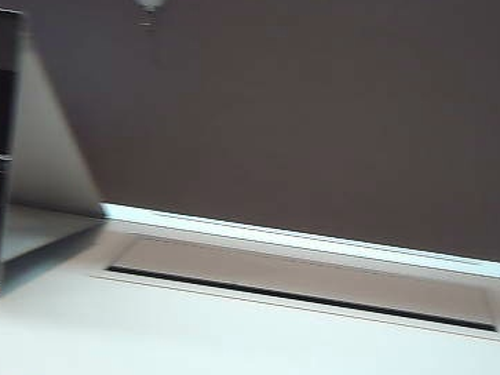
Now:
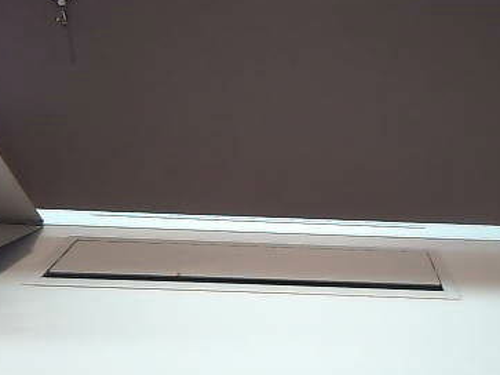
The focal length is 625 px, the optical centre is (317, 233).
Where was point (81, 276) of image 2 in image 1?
[142, 273]
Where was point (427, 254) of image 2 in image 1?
[483, 292]
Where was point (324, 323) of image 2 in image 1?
[376, 349]
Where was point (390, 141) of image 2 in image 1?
[457, 174]
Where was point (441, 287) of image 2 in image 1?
[495, 328]
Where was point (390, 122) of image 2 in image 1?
[460, 155]
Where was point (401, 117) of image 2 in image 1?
[471, 152]
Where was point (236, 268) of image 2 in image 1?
[291, 283]
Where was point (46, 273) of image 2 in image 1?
[109, 267]
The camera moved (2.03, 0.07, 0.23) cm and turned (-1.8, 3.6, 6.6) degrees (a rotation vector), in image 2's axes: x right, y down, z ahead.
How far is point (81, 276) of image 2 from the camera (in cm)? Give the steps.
Same point in image 1: (142, 273)
Lens distortion: small
With the camera's turn undone = (142, 273) rotated by (1.8, -3.6, -6.6) degrees = (104, 276)
Shift in x = 104 − 81 = 23 px
Pixels from centre = 104 − 317 = -213 px
Depth = (focal length × move right − pixels from centre × move ahead) / shift = (625 × 2.03 − (-213) × 0.23) / 23 = (1268.75 − (-48.99)) / 23 = 1317.74 / 23 = 57.3 cm
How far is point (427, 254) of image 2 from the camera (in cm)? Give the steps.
Same point in image 1: (483, 292)
Lens distortion: small
With the camera's turn undone = (483, 292) rotated by (1.8, -3.6, -6.6) degrees = (446, 255)
Shift in x = 446 − 427 = 19 px
Pixels from centre = 446 − 317 = 129 px
Depth = (focal length × move right − pixels from centre × move ahead) / shift = (625 × 2.03 − 129 × 0.23) / 19 = (1268.75 − 29.67) / 19 = 1239.08 / 19 = 65.2 cm
